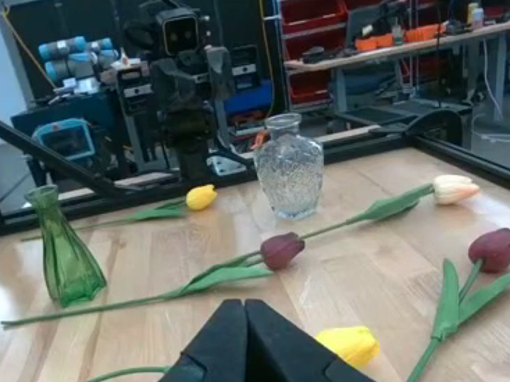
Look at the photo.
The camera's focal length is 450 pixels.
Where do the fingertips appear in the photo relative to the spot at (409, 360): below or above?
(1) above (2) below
(1)
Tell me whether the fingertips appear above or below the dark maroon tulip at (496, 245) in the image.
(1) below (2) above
(1)
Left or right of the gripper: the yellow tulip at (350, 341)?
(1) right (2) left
(1)
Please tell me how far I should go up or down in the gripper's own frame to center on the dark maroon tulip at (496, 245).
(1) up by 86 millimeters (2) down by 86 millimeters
(2)
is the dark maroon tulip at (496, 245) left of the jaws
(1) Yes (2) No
(2)
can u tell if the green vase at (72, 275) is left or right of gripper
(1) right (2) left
(2)
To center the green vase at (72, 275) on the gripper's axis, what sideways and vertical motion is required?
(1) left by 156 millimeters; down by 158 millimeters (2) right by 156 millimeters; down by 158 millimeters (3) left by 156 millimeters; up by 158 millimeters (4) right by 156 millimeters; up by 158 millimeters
(1)
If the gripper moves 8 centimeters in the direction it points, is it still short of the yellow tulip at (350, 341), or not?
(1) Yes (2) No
(1)
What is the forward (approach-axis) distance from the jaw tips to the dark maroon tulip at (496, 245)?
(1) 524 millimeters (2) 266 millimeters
(2)
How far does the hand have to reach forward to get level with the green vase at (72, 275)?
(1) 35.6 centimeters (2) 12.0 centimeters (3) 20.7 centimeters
(1)
